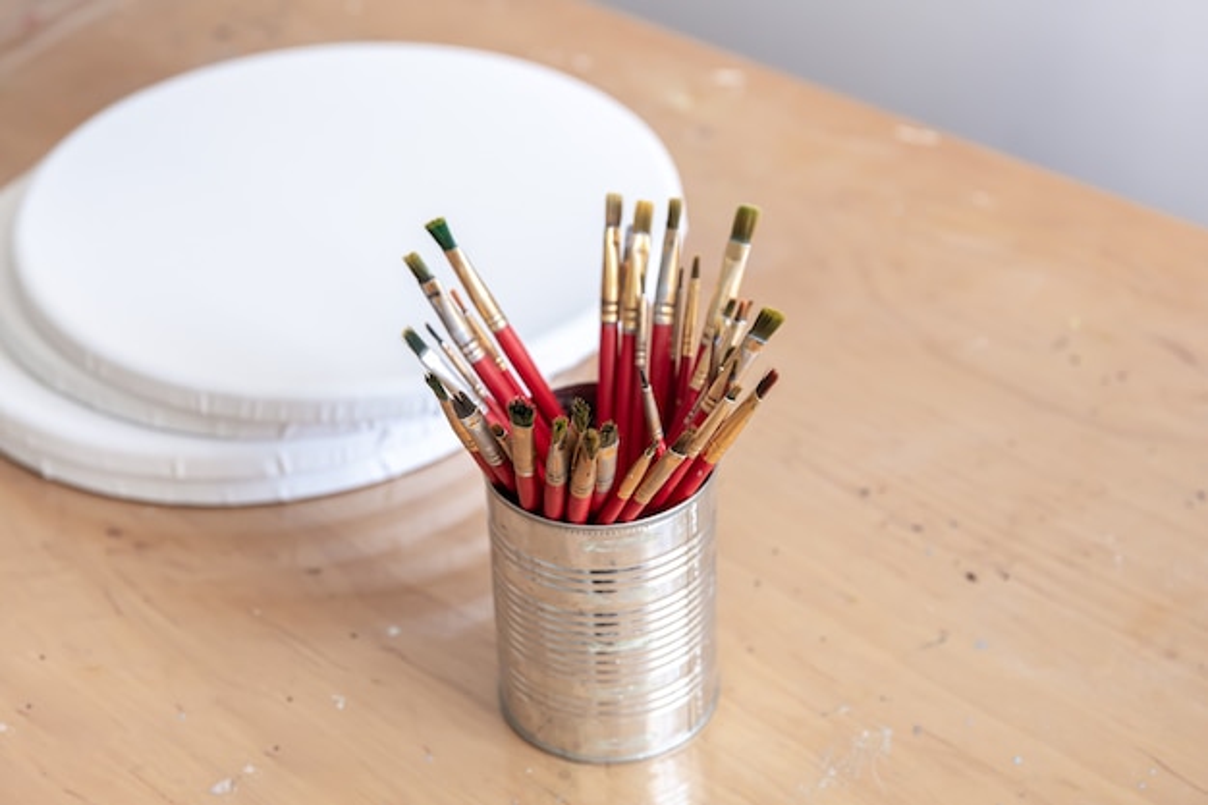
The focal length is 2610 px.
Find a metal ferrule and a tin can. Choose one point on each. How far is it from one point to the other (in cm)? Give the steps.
Metal ferrule: at (610, 277), depth: about 92.0 cm
Tin can: at (606, 628), depth: about 92.9 cm
Offset across the image: about 12.4 cm
Depth offset = 92.9 - 92.0 = 0.9 cm
Distance = sqrt(offset across the image^2 + depth offset^2) = sqrt(12.4^2 + 0.9^2) = 12.4 cm
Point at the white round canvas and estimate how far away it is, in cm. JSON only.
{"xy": [319, 228], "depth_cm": 117.9}
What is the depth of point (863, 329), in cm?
117.2
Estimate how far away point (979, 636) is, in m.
1.010
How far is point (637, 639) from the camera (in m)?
0.934
